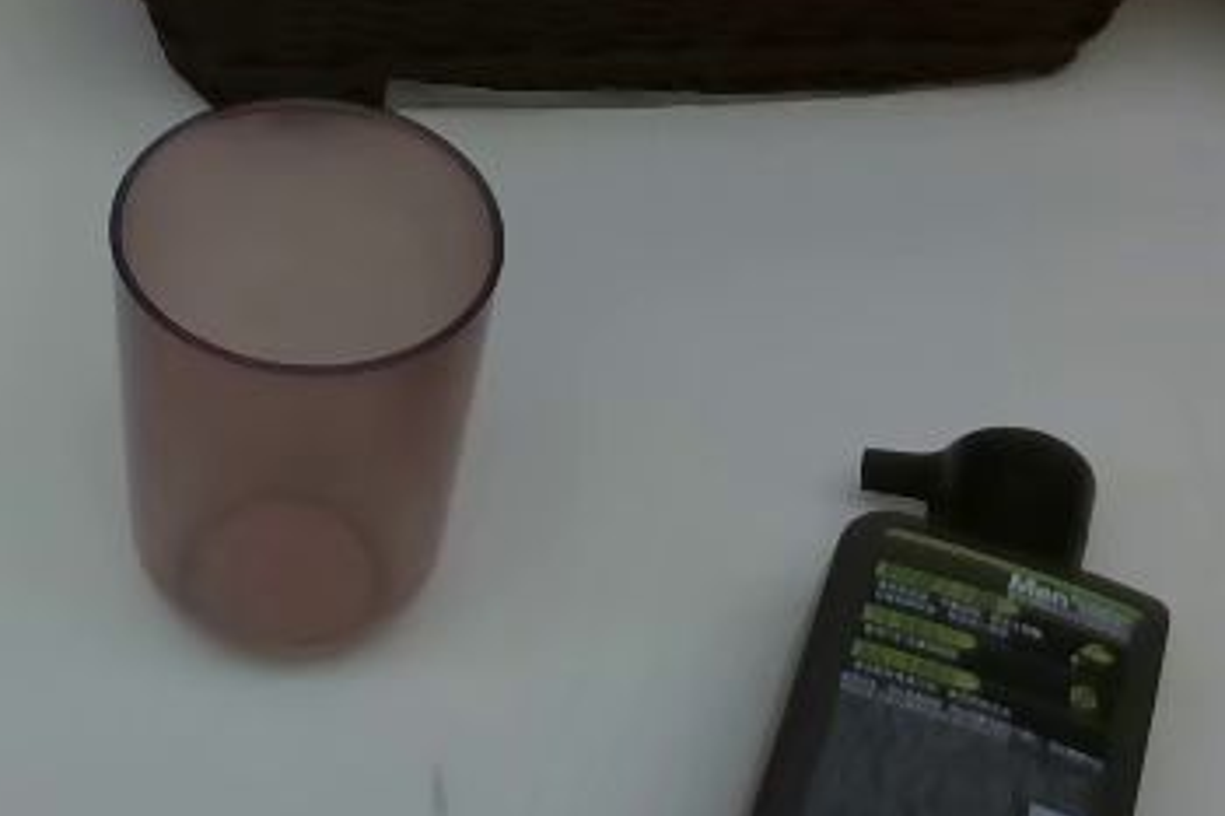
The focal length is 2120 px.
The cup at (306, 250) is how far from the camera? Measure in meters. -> Approximately 0.413 m.
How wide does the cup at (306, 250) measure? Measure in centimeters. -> Approximately 6.3 cm.
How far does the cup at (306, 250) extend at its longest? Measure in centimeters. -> Approximately 10.8 cm.
